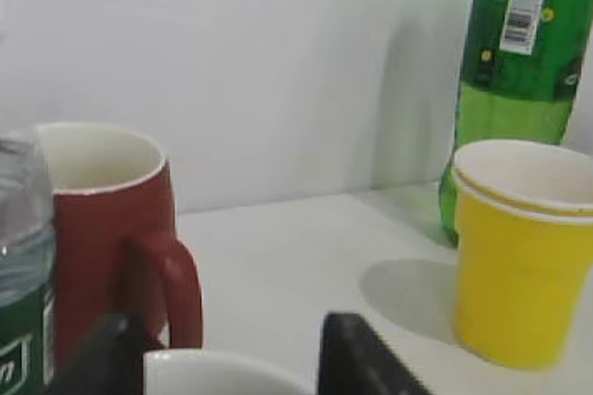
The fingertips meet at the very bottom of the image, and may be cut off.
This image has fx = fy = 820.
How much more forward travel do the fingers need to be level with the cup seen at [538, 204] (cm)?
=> Looks like 20.1 centimetres.
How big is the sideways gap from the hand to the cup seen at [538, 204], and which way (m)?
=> That's 0.126 metres to the right.
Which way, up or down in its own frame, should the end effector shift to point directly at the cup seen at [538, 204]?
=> It's down.
